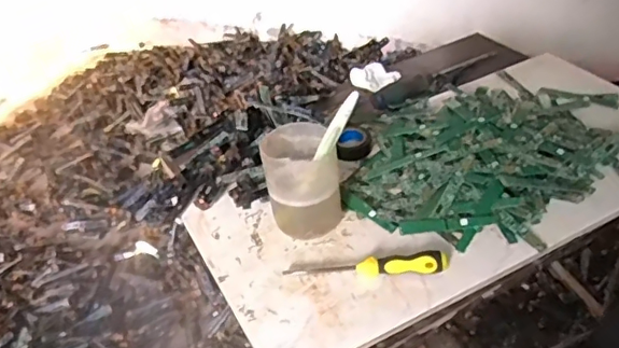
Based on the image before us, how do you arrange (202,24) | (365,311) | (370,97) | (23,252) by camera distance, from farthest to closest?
(202,24)
(23,252)
(370,97)
(365,311)

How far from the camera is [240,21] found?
169.9cm

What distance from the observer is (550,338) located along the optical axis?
0.958m

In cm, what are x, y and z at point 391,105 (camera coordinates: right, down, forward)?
(10.9, -9.2, 80.4)

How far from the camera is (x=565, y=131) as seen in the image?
0.691 m

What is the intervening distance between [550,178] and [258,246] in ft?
1.040

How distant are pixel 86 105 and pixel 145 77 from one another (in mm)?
175

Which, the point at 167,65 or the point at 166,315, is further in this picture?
the point at 167,65

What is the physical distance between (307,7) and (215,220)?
1.073m

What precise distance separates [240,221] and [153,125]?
3.119ft

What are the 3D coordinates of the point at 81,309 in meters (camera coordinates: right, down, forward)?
(-0.414, 0.246, 1.085)

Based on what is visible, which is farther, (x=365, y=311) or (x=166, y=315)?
(x=166, y=315)

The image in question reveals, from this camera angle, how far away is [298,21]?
5.380ft

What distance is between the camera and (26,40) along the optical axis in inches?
66.58

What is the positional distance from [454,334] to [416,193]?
460mm

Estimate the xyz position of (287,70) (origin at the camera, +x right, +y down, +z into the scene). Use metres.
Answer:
(-0.056, -0.269, 1.566)

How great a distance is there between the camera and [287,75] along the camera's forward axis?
155.9 centimetres

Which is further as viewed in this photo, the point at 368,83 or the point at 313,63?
the point at 313,63

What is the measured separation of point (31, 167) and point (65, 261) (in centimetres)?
36.5

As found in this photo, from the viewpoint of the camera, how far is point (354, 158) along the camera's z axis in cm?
72.4

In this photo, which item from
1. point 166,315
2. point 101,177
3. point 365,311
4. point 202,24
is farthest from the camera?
point 202,24

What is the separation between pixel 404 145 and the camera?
2.330ft

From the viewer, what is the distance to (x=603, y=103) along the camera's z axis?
743 millimetres
